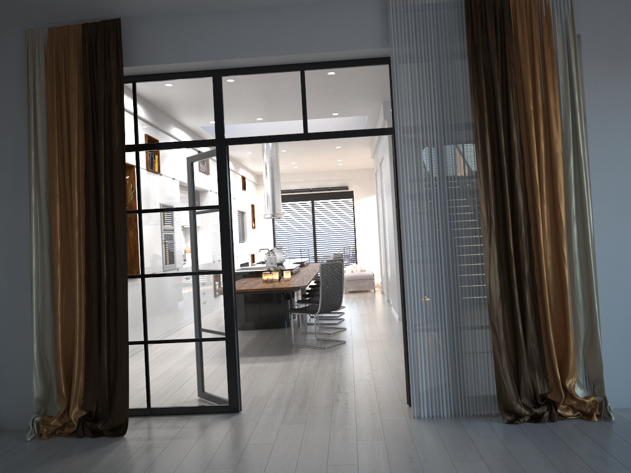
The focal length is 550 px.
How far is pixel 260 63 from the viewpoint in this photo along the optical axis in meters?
4.25

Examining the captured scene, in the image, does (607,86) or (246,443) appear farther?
(607,86)

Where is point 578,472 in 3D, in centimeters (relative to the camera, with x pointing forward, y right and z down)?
(292, 141, 134)

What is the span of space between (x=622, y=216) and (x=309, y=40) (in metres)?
2.61

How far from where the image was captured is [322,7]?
4.08 metres

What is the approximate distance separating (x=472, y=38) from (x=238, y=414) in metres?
3.30

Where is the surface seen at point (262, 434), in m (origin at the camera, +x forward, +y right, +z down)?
(3.75, -0.37, 1.46)

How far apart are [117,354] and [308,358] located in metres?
2.59

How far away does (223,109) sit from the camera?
14.2ft

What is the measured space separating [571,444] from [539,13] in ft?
9.60

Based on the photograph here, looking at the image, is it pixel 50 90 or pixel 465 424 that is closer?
pixel 465 424

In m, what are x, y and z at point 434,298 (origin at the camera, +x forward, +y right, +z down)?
(3.92, 0.85, 0.55)

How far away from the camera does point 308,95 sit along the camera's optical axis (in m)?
4.29

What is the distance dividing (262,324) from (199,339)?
3.94 meters

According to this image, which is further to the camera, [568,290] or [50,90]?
[50,90]

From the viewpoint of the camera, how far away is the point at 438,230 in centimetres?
396

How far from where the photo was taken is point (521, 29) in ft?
12.8

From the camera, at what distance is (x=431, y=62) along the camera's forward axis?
398cm

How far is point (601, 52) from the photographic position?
395cm

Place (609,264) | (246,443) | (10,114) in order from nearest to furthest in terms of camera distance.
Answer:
1. (246,443)
2. (609,264)
3. (10,114)

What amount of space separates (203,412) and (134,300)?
1.04m

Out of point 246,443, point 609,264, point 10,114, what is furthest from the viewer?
point 10,114

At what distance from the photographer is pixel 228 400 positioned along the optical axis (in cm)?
427
